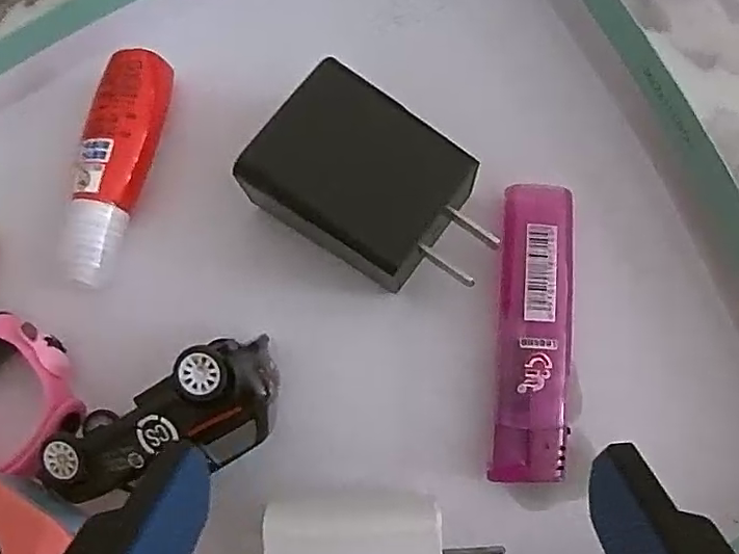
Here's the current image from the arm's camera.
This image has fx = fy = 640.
### To push the black toy car toward the magenta lighter, which side of the black toy car does my hand go on, right or left, from the camera's view?
left

### Which way must the camera pan, right or left, for the red glue tube to leave the frame without ever passing the middle?
right

### With a dark bar growing down from the image's top, would the red glue tube stay uncovered longer than the magenta lighter?
no

### Measuring how far the magenta lighter is from the red glue tube, with the tape's end hooked on the red glue tube, which way does the tape run across the photo: right or left?
right

